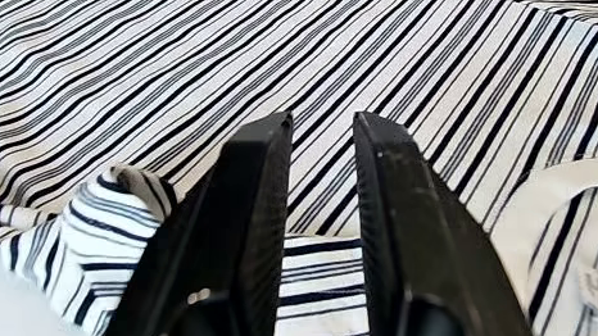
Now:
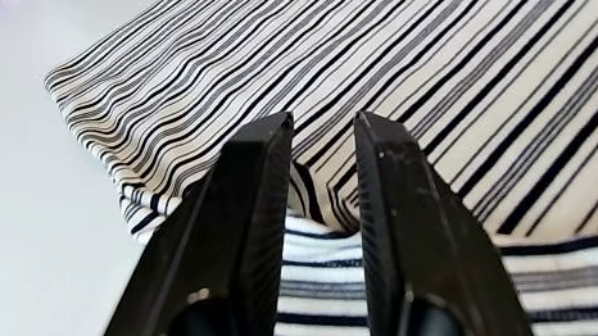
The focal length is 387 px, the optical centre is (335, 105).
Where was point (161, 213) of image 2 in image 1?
[4, 223]
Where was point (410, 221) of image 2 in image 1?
on the gripper
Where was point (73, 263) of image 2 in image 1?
out of view
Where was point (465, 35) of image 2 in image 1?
[311, 71]
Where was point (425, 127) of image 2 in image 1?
hidden
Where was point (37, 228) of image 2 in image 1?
out of view
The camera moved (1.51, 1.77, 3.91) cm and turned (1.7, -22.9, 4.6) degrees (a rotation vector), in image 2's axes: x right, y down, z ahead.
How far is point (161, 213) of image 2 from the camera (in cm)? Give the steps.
Same point in image 1: (4, 223)
Lens distortion: small
Without the rotation = (4, 223) rotated by (-1.7, 22.9, -4.6) degrees = (218, 226)
Disparity in x = 218 - 161 = 57 px
Pixels from centre = 218 - 335 = -117 px
Depth = (focal length * move right - pixels from centre * move ahead) / disparity = (387 * 1.51 - (-117) * 3.91) / 57 = (584.37 - (-457.47)) / 57 = 1041.84 / 57 = 18.3 cm
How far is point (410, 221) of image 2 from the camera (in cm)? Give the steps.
Same point in image 1: it moves with the camera, so can't triangulate
Depth by eye ~ 6.1 cm
